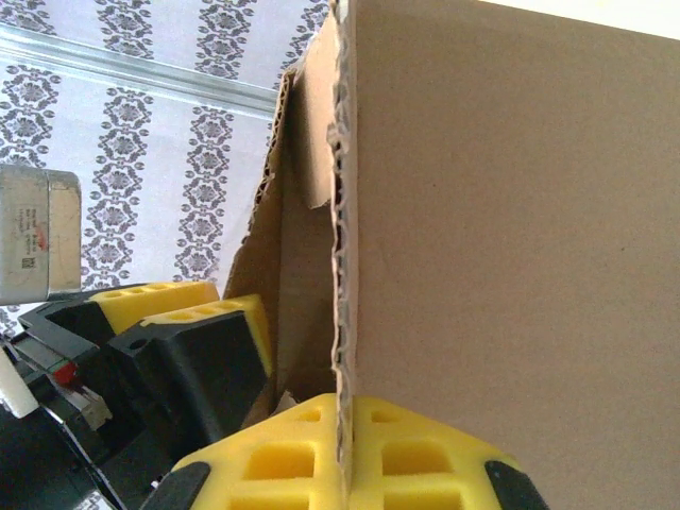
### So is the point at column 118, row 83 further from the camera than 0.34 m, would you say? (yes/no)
Yes.

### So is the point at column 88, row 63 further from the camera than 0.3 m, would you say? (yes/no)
Yes.

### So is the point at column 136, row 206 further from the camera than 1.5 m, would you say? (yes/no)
No.

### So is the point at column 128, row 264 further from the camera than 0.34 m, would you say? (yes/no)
Yes.

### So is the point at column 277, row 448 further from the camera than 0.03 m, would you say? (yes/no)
Yes.

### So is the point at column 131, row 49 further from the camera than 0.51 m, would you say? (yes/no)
Yes.

